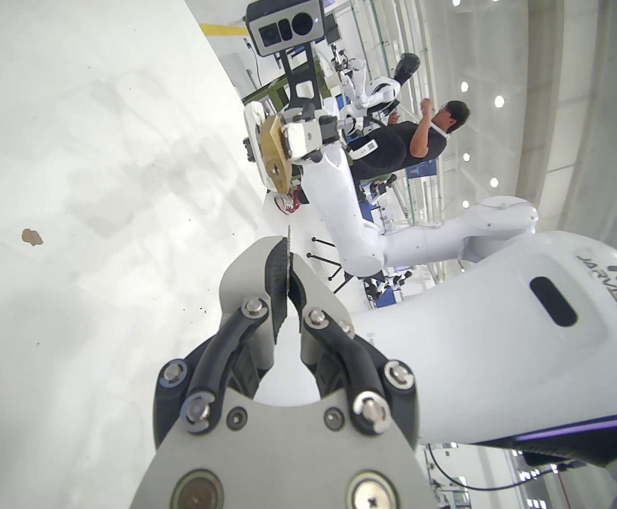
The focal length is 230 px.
Q1. the spot at pixel x=128, y=326 or the spot at pixel x=476, y=87 nearer to camera
A1. the spot at pixel x=128, y=326

Q2. Does the spot at pixel x=436, y=197 sit beyond the 690 cm mark from the camera? True or false?
A2. false

Q3. Can you tell if the spot at pixel x=286, y=20 is more than 9.9 cm away from the camera? True or false?
A3. true

Q4. I need to know: is the spot at pixel x=268, y=251 nearer the camera than the spot at pixel x=160, y=227 is? True or false?
A4. true

